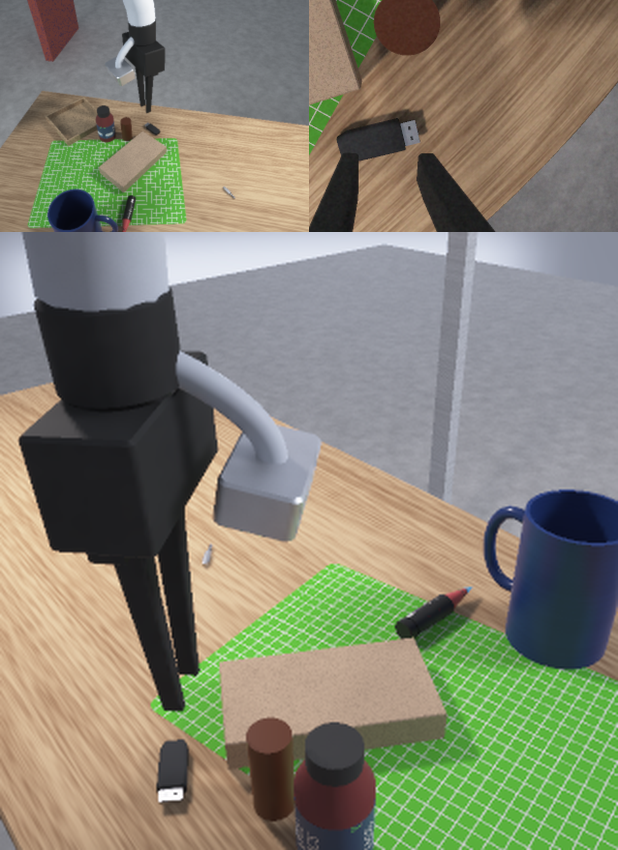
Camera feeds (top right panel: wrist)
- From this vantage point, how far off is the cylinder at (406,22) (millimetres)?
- The cylinder at (406,22) sits about 140 millimetres away.
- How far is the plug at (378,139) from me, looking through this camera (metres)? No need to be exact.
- 0.20 metres or so.
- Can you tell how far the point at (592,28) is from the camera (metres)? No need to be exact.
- It's roughly 0.23 metres from the lens.
